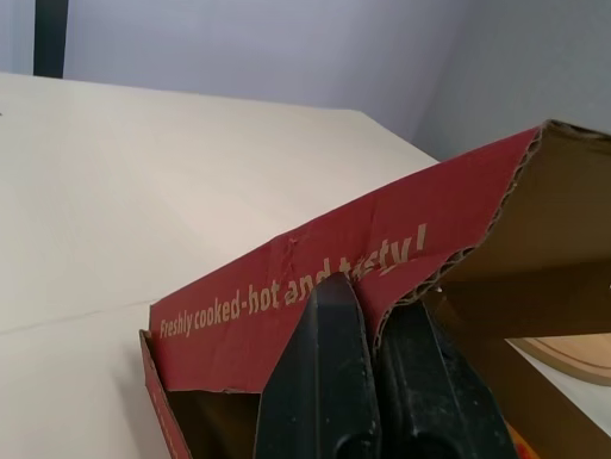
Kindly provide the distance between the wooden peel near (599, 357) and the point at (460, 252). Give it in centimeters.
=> 40.9 centimeters
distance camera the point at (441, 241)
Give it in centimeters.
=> 7.8 centimeters
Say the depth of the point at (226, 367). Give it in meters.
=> 0.139 meters
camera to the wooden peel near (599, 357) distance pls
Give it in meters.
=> 0.395 meters
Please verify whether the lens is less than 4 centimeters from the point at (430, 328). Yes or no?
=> No
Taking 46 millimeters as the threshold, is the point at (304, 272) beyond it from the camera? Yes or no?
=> Yes
